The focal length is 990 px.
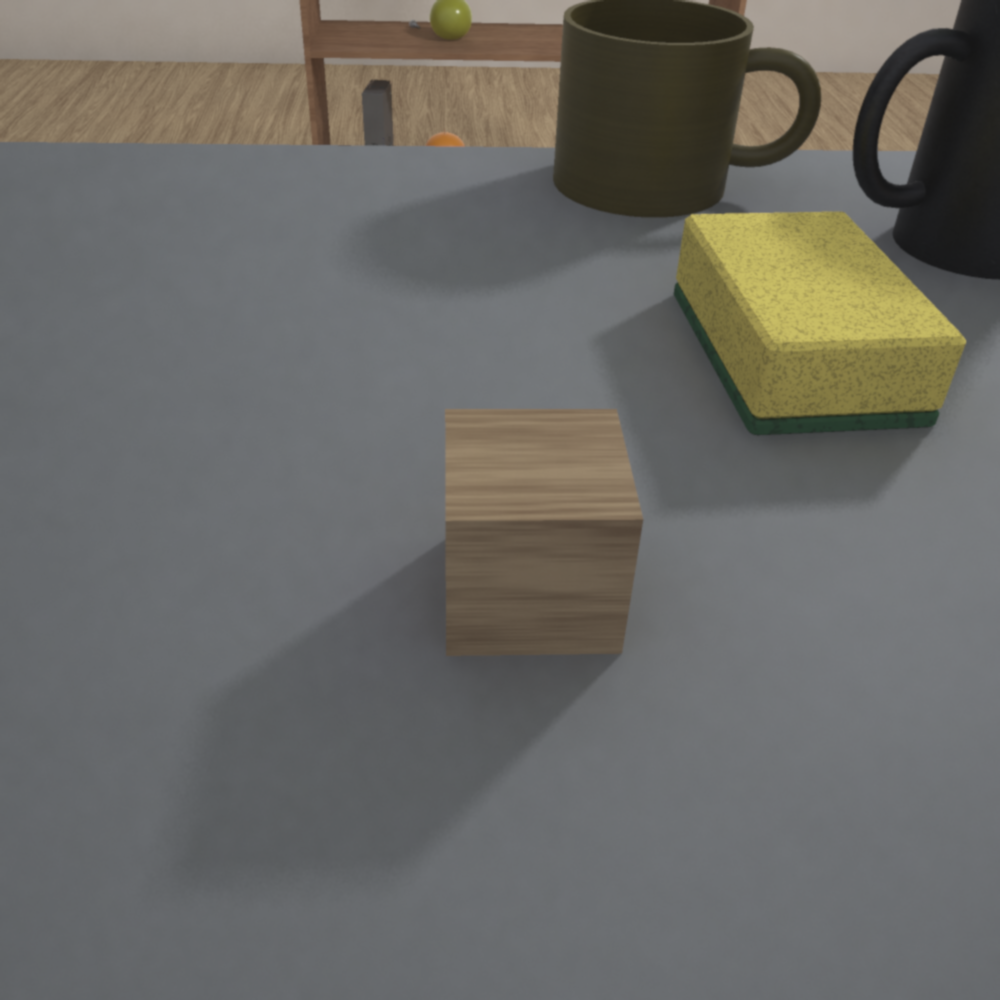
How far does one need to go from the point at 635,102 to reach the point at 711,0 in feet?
5.57

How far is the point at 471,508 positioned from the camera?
0.732 feet

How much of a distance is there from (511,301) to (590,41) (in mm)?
129

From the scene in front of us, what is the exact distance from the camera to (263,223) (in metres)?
0.45

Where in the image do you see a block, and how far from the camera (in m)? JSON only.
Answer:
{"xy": [538, 532], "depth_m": 0.223}

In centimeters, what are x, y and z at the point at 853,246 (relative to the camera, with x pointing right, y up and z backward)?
(13.0, 9.3, -36.3)

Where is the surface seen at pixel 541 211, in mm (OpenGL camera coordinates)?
(20, 136, -465)

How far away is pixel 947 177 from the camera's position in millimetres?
411

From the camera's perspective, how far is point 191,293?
0.39 metres

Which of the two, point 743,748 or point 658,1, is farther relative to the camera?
point 658,1

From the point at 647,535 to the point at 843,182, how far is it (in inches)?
12.17

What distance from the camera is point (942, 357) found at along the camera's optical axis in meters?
0.32

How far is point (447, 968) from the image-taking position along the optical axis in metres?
0.19

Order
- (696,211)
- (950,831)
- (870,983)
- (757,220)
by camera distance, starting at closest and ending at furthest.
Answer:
(870,983)
(950,831)
(757,220)
(696,211)

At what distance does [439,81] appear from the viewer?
3.24 meters

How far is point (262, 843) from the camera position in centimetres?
20.6

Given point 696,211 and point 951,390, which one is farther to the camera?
point 696,211

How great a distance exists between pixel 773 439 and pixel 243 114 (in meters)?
2.96
